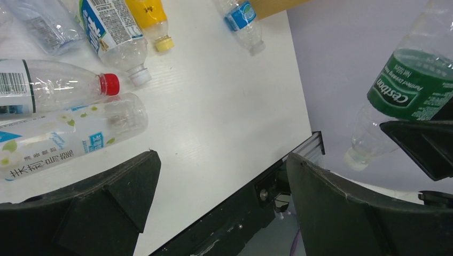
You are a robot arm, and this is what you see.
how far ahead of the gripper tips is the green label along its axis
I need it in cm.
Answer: 9
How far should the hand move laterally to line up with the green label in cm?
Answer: right 18
